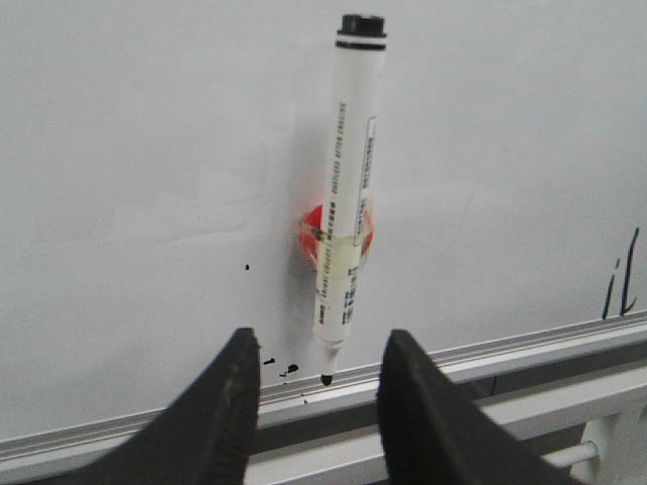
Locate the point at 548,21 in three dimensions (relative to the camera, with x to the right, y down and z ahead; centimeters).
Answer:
(8.4, -7.6, 18.9)

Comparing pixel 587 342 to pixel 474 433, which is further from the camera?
pixel 587 342

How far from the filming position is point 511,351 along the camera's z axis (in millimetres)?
258

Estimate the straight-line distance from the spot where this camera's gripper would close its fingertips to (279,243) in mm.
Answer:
81

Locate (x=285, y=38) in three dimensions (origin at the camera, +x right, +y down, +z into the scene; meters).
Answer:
(-0.012, -0.059, 0.161)

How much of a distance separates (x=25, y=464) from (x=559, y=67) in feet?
0.844

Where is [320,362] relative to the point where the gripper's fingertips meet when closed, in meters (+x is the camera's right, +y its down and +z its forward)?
(-0.001, 0.028, 0.103)

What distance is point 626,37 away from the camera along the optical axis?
0.204m

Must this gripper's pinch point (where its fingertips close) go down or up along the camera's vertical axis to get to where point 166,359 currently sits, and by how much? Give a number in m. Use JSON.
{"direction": "down", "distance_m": 0.020}

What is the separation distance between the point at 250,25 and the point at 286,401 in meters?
0.156

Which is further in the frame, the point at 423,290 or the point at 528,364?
the point at 528,364

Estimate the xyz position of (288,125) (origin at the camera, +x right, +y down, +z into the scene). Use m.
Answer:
(-0.012, -0.034, 0.173)

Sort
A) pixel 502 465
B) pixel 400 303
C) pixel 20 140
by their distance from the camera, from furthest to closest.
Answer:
1. pixel 400 303
2. pixel 20 140
3. pixel 502 465

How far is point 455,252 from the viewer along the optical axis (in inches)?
8.73

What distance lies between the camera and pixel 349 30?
14.6 centimetres

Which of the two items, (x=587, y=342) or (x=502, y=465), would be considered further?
(x=587, y=342)

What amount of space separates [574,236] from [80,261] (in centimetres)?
21.6

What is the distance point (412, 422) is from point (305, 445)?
181 mm

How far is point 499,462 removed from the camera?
0.067 metres

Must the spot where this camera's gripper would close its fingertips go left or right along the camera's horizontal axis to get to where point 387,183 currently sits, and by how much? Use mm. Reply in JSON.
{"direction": "right", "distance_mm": 25}

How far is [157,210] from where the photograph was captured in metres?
0.170

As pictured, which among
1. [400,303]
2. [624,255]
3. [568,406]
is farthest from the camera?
[568,406]

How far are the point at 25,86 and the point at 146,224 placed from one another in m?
0.054

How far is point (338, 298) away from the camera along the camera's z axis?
181mm

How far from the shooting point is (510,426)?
27.8cm

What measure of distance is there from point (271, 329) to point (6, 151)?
4.46 inches

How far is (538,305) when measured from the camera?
254 mm
